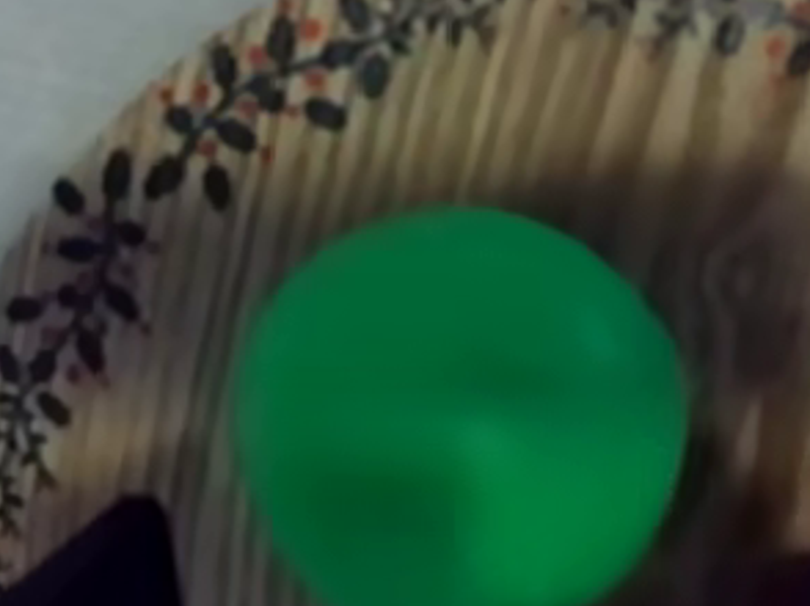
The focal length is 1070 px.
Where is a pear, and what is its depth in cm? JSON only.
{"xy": [466, 431], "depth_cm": 14.4}
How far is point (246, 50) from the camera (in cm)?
19.2
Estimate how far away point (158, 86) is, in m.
0.192
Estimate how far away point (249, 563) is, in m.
0.209
